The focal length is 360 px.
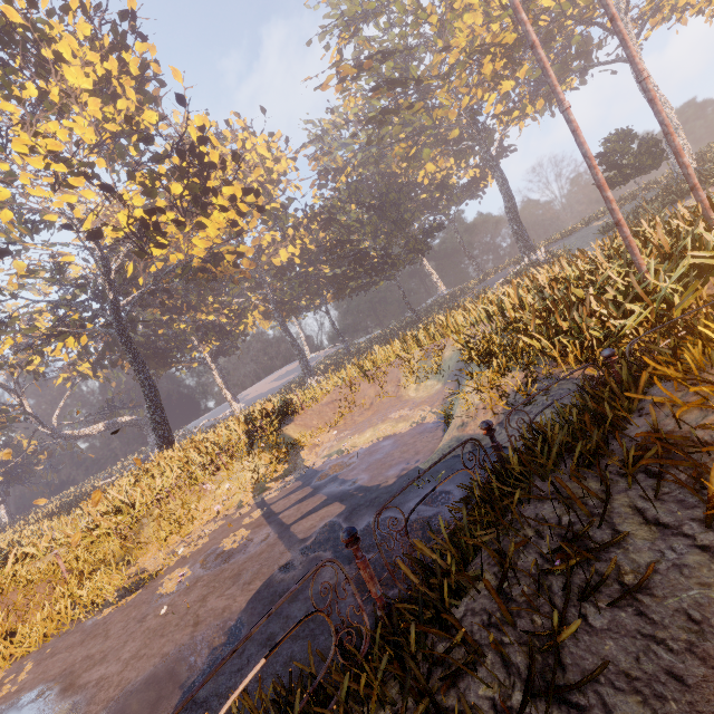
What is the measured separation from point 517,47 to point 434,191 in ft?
68.2

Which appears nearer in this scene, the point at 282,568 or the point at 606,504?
the point at 606,504

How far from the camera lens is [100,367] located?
4581 cm

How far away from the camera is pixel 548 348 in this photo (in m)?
7.65

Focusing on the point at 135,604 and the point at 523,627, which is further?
the point at 135,604

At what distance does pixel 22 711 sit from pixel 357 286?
39.8 meters

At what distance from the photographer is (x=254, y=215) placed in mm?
30750

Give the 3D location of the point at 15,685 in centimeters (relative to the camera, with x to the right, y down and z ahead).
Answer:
(-625, 601, 653)

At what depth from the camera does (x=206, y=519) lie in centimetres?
1173

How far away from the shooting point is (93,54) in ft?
67.4

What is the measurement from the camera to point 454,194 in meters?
48.0

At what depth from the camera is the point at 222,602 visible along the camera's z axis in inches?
234

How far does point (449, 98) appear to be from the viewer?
31.4 metres

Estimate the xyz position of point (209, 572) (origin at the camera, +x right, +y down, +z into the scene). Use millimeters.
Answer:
(-3080, 4497, 7438)

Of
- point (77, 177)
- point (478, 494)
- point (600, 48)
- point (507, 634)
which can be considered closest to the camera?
point (507, 634)

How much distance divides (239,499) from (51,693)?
6456 millimetres

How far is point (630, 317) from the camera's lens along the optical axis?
257 inches

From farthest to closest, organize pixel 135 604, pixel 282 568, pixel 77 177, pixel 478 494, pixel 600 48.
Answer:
pixel 600 48, pixel 77 177, pixel 135 604, pixel 282 568, pixel 478 494

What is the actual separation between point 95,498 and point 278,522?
4.87 metres

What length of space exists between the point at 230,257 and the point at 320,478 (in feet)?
79.6

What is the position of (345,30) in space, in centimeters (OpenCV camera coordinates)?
(-128, -3556, 3891)

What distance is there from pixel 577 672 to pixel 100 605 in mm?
10754

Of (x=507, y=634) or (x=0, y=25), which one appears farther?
(x=0, y=25)
